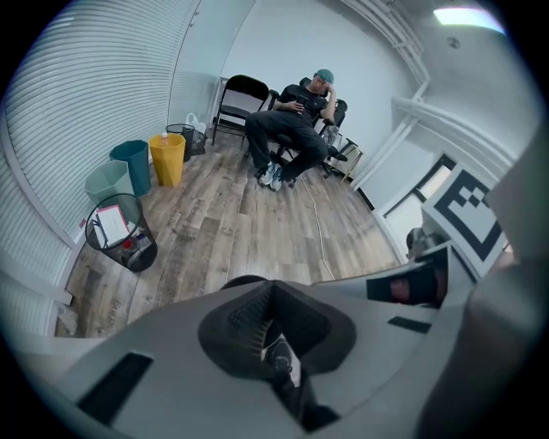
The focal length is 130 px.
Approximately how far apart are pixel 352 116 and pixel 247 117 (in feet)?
6.535

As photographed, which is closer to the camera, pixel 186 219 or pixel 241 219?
pixel 186 219

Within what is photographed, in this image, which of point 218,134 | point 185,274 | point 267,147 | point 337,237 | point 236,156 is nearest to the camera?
point 185,274

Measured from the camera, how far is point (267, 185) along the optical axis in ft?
3.692

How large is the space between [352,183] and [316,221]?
2062mm

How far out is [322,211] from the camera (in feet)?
4.106

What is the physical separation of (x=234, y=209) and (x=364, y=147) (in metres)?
2.677

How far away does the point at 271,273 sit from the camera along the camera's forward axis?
649 millimetres

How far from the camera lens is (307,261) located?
78.8cm

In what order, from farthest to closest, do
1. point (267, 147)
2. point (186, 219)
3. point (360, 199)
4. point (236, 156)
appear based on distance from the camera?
point (360, 199)
point (236, 156)
point (267, 147)
point (186, 219)

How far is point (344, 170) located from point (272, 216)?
7.778 feet

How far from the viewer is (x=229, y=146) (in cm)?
132.3

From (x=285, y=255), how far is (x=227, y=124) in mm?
2221

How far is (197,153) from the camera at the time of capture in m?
0.991

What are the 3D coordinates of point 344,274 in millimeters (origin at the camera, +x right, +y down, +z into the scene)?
(540, 414, 846)

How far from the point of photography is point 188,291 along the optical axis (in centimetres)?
43.3

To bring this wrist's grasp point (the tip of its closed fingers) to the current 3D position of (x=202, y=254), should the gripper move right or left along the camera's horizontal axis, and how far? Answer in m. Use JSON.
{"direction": "left", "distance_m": 0.340}

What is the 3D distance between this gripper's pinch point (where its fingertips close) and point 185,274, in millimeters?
558

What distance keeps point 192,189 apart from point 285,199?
729 mm

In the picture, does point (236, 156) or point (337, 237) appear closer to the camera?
point (337, 237)

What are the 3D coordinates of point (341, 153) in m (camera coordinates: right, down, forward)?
(1.114, -1.076, 1.776)

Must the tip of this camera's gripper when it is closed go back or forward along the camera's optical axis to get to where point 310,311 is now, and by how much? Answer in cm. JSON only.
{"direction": "back", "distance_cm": 4.8}

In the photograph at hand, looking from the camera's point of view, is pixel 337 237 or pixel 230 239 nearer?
pixel 230 239

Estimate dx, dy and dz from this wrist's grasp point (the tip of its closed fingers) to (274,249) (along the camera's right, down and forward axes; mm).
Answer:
(2, 125, 635)

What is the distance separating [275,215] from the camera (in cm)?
93.1

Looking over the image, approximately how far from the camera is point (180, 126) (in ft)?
2.569

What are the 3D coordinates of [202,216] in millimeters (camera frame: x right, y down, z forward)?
(-400, -19, 675)
